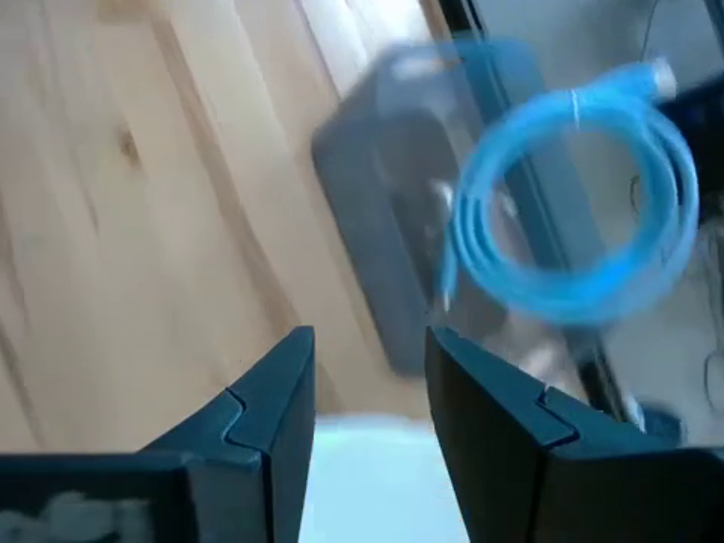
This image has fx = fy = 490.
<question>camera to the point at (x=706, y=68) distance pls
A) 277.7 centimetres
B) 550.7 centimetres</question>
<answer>A</answer>
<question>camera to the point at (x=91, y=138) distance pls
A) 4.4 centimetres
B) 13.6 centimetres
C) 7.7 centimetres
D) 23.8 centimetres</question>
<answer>D</answer>
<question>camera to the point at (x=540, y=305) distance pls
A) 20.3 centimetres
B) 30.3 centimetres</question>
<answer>B</answer>
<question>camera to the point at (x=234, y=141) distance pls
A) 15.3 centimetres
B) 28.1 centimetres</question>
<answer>B</answer>
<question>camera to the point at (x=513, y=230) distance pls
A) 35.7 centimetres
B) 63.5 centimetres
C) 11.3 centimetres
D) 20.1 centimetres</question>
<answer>A</answer>
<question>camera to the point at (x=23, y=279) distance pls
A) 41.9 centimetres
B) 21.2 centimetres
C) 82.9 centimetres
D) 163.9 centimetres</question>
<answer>B</answer>
